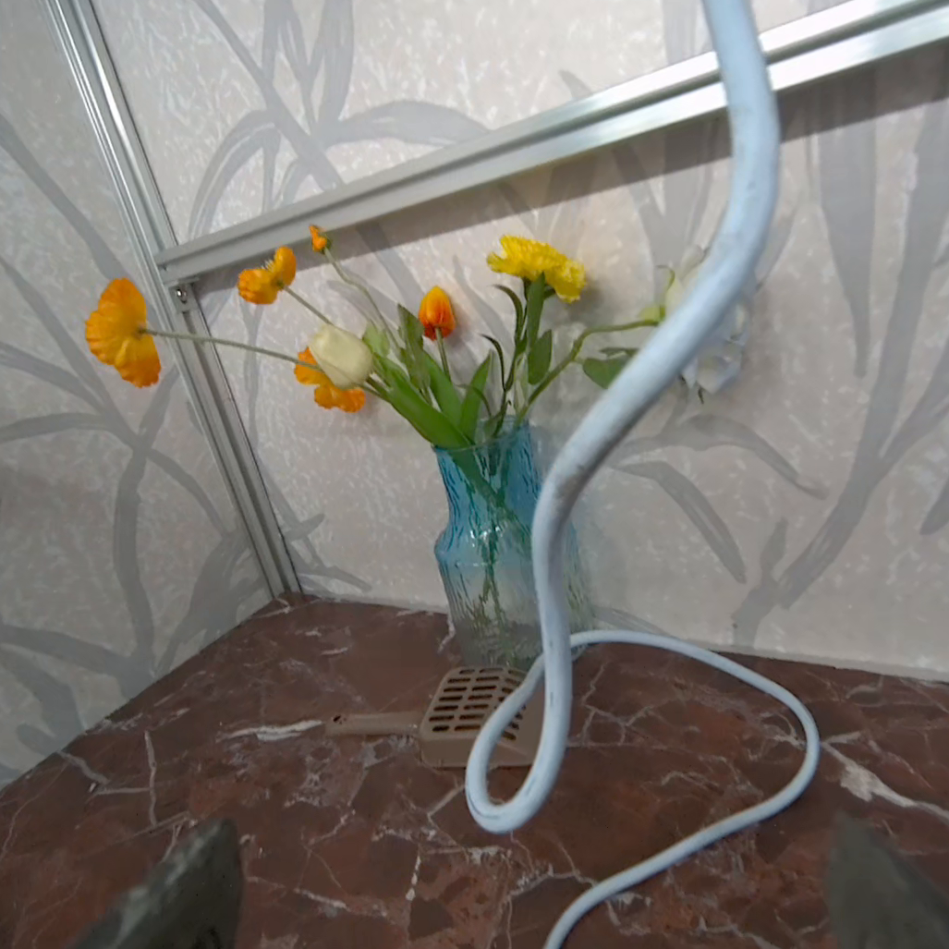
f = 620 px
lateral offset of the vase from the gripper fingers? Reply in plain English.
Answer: 1.4 in left.
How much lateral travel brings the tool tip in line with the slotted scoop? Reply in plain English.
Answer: 1.9 in left, approximately.
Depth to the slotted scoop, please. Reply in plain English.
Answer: About 19.8 in from the camera.
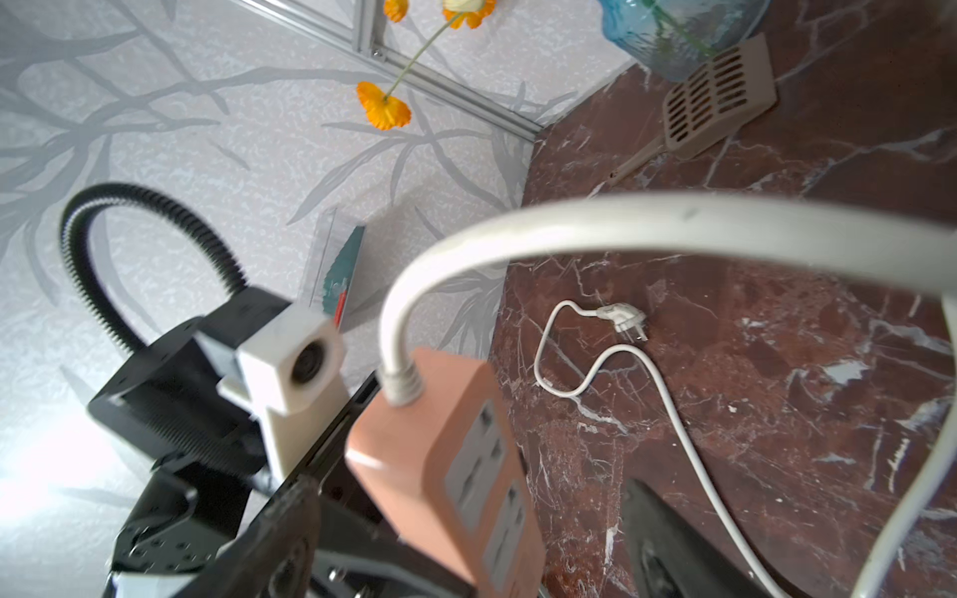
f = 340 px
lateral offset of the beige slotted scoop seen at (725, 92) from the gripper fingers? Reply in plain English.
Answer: 10.0 in right.
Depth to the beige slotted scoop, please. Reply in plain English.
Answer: About 13.2 in from the camera.
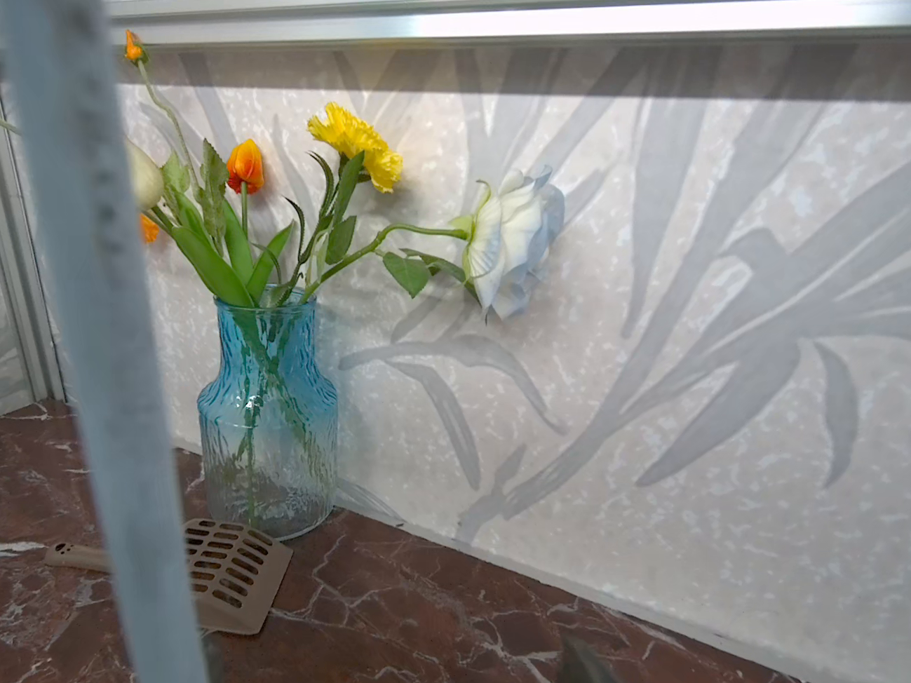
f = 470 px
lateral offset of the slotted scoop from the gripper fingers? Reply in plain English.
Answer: 4.8 in left.
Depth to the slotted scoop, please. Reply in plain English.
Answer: About 14.8 in from the camera.
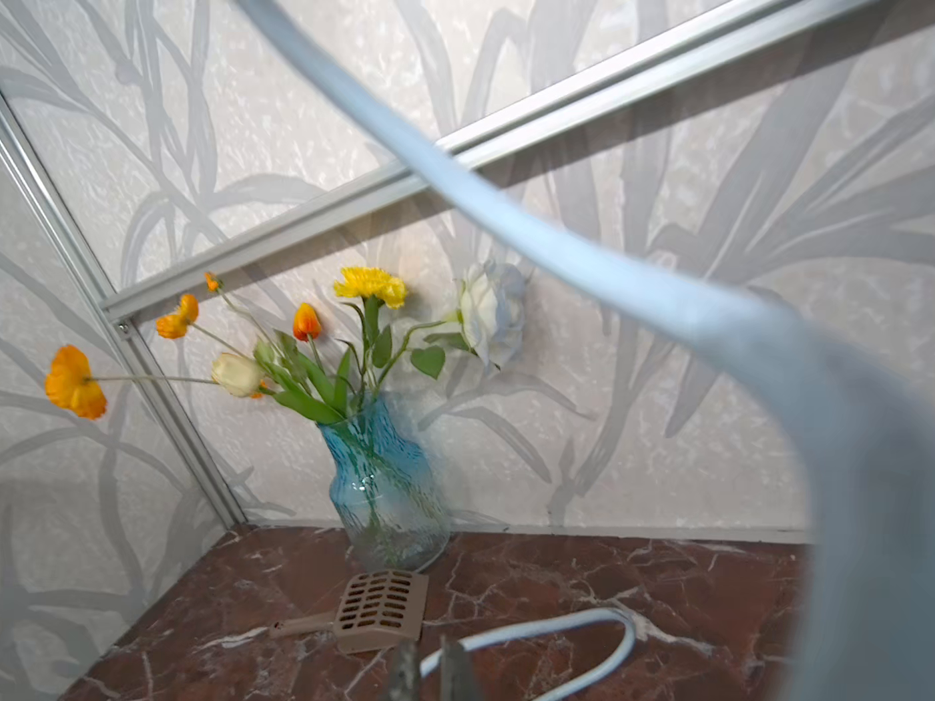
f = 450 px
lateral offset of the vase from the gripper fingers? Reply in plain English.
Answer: 2.0 in left.
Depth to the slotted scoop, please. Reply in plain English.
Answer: About 18.4 in from the camera.
